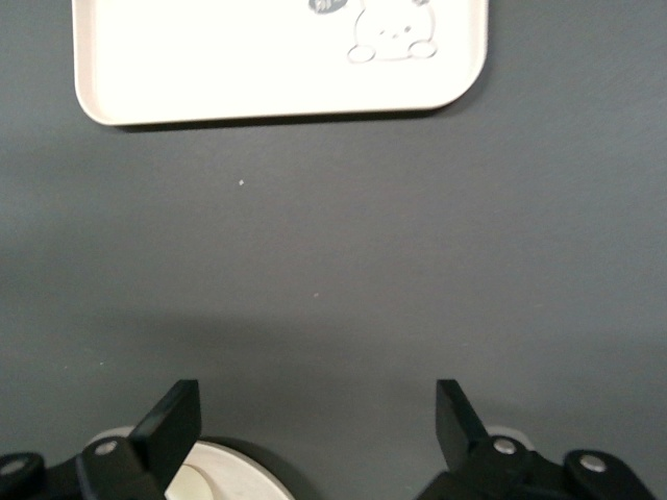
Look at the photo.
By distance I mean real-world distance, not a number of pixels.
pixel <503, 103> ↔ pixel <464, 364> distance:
17.4 centimetres
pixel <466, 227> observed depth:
26.9 centimetres
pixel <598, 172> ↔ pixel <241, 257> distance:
24.8 centimetres
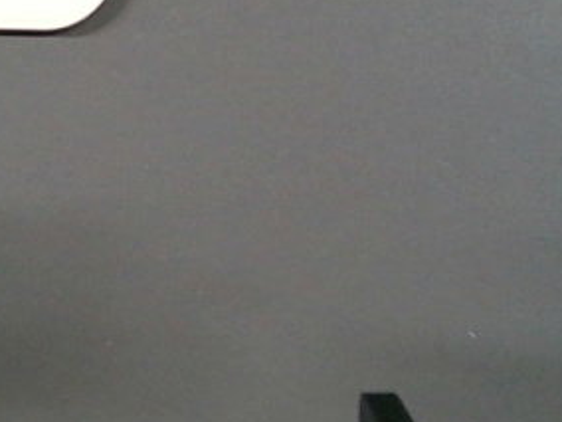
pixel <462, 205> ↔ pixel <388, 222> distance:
3.5 centimetres
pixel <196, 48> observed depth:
35.6 centimetres
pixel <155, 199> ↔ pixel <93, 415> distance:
11.8 centimetres
